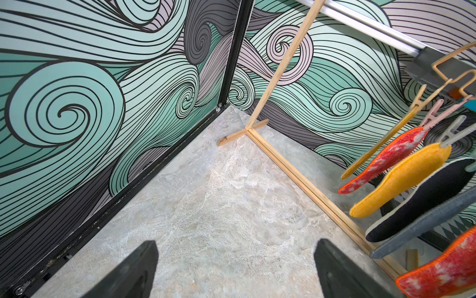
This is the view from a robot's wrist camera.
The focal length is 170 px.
The approach depth from the fingertips to the red mottled insole @ (409,141) is about 25.3 cm.
To center on the red mottled insole @ (409,141), the arm must translate right.
